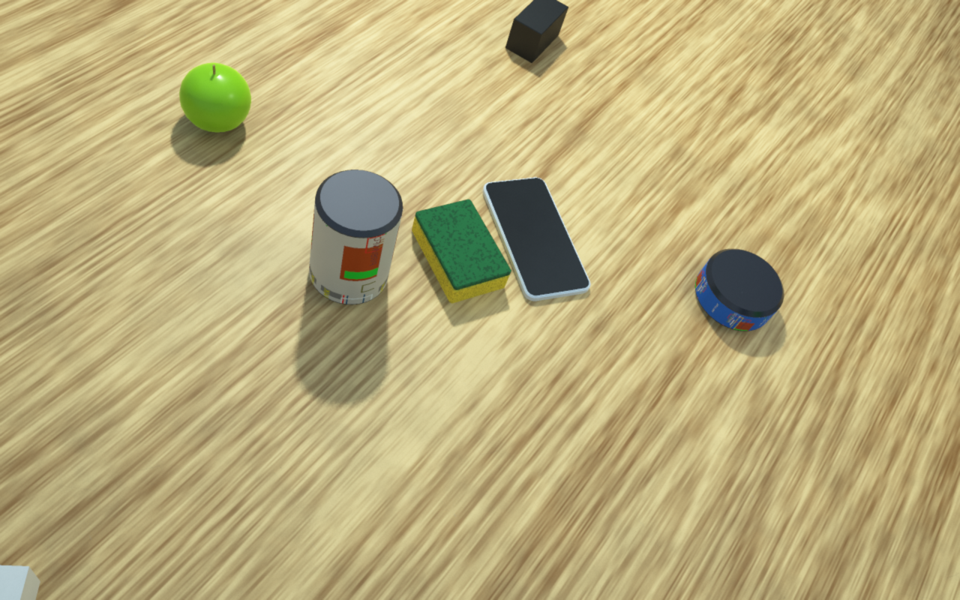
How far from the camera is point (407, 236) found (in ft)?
2.76

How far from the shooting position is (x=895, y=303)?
3.070 ft

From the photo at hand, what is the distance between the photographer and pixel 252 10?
0.97m

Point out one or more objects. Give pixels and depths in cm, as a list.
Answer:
- block (536, 28): 99.5 cm

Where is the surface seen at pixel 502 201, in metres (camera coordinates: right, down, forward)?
(0.023, -0.103, 0.882)

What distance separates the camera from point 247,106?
84.0cm

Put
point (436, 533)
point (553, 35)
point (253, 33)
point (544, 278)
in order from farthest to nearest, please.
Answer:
point (553, 35) → point (253, 33) → point (544, 278) → point (436, 533)

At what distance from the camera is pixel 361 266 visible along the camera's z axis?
2.394ft

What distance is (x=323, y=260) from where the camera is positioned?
735 mm

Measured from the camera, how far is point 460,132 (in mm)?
936

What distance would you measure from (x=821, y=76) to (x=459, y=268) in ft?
2.14

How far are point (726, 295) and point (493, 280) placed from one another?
0.24m

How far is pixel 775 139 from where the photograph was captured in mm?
1047

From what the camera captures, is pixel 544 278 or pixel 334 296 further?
pixel 544 278

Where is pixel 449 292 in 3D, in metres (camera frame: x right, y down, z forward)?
(-0.029, -0.007, 0.798)

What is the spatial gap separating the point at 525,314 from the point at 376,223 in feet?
0.63

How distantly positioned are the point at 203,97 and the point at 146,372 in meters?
0.28

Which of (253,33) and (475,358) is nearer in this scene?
(475,358)
